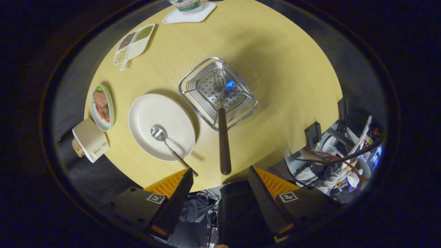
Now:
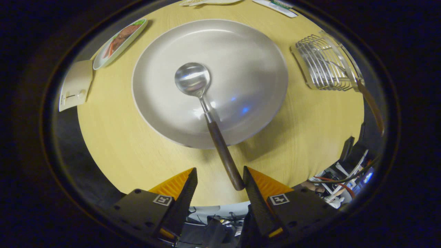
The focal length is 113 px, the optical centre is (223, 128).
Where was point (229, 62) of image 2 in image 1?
[167, 120]
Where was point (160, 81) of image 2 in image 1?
[147, 136]
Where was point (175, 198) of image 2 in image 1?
on the gripper
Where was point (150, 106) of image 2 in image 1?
[149, 147]
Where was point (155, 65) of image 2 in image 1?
[140, 128]
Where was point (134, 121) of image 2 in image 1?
[146, 153]
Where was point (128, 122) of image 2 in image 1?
[144, 154]
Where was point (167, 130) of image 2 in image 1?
[161, 156]
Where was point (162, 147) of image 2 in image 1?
[165, 161]
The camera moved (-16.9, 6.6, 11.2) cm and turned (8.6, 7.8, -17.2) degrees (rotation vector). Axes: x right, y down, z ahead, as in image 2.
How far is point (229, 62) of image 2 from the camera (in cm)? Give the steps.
Match in image 1: (167, 120)
Lens distortion: too large to triangulate
Depth by eye ≈ 12.2 cm
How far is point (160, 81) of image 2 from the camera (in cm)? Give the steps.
Match in image 1: (147, 136)
Lens distortion: too large to triangulate
Depth by eye ≈ 12.5 cm
